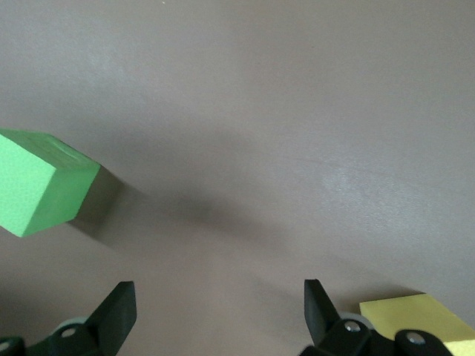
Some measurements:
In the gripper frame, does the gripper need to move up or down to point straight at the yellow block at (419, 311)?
down

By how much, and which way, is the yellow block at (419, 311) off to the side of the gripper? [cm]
right by 15.7

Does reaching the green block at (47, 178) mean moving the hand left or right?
left

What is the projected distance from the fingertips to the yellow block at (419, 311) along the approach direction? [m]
0.058

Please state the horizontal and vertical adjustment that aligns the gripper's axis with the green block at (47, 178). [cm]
left by 12.9 and up by 5.5

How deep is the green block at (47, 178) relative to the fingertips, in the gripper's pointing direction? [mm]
52

